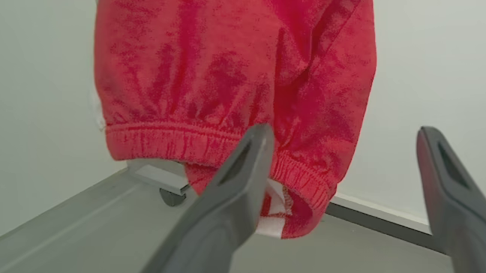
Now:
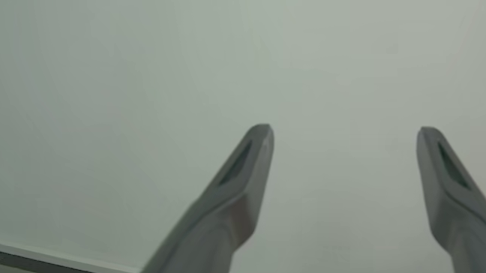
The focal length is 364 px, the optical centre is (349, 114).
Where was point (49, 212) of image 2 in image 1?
hidden
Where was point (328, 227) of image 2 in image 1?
out of view
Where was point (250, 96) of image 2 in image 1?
out of view
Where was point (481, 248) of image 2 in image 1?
on the gripper
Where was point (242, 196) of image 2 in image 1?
on the gripper
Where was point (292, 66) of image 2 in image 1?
out of view
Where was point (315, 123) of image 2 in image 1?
out of view
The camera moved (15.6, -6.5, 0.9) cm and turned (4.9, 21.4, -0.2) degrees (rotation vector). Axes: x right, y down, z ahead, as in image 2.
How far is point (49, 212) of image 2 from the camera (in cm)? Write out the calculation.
Match in image 1: hidden, so can't triangulate
Depth by eye ≈ 74.2 cm
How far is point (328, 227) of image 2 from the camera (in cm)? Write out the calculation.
Match in image 1: out of view, so can't triangulate
Depth by eye ≈ 66.7 cm
